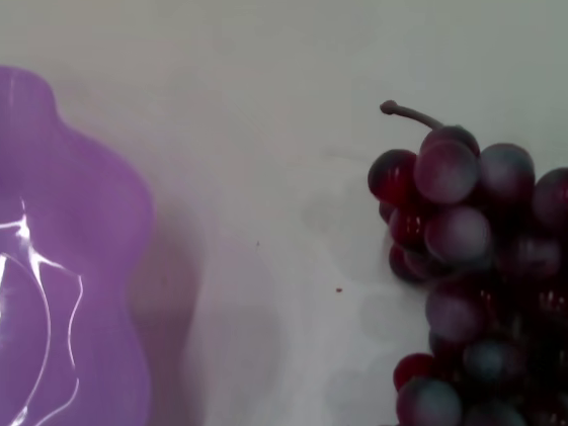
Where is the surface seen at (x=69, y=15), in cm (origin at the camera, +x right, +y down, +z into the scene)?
(-11.2, -10.3, 32.3)

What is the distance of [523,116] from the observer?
25.9cm

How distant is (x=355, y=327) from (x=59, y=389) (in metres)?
0.119

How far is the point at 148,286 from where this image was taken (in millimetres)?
258

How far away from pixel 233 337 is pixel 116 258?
0.055 metres

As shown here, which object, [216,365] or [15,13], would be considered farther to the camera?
[15,13]

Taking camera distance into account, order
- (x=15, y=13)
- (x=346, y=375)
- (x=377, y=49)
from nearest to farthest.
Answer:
1. (x=346, y=375)
2. (x=377, y=49)
3. (x=15, y=13)

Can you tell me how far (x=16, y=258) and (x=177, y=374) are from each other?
9.2 centimetres

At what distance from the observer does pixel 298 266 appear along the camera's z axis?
25.0 cm

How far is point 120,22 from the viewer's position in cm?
31.5

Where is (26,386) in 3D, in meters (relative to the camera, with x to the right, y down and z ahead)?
(-0.102, 0.069, 0.249)

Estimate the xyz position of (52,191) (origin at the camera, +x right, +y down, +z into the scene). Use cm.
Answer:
(-9.6, -0.9, 25.8)

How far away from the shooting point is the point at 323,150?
0.269m

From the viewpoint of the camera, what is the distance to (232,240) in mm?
260

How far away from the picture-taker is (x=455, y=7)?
28.6cm

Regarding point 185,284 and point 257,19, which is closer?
point 185,284

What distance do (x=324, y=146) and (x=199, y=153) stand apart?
0.057m

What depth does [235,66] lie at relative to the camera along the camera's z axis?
0.294 m

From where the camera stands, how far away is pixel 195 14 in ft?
1.017

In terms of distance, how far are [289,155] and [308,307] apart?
6.9cm

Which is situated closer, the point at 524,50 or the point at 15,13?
the point at 524,50

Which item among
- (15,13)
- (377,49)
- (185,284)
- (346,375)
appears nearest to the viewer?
(346,375)

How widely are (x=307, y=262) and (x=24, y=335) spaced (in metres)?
0.120
